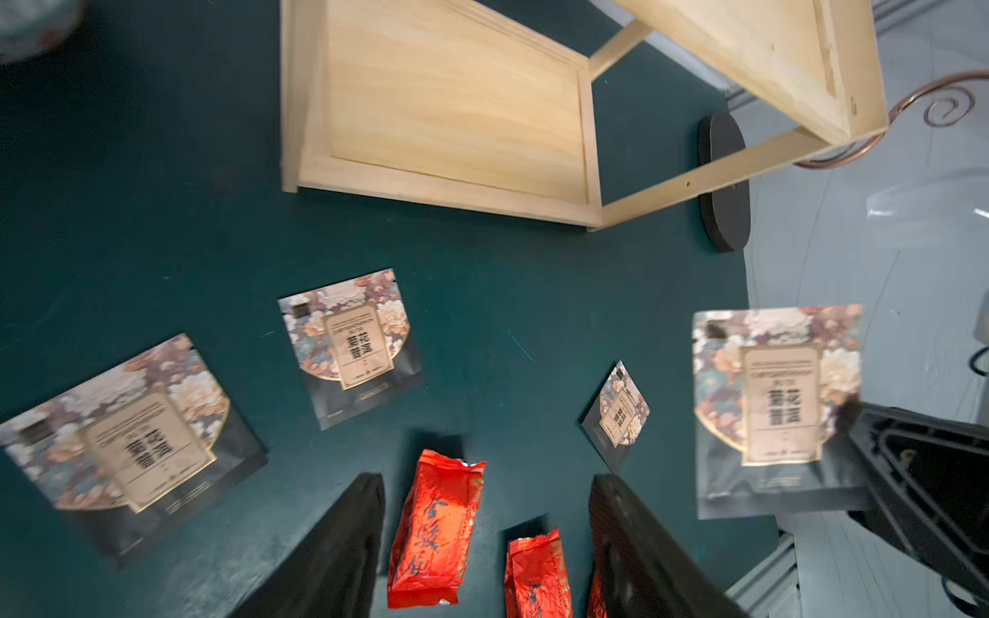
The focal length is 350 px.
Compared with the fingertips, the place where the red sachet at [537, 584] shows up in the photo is lower.
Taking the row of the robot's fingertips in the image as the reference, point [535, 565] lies below it.
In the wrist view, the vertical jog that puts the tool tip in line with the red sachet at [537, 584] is 24 cm down.
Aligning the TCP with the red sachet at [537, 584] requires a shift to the right.
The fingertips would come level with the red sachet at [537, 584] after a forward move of 9 cm.
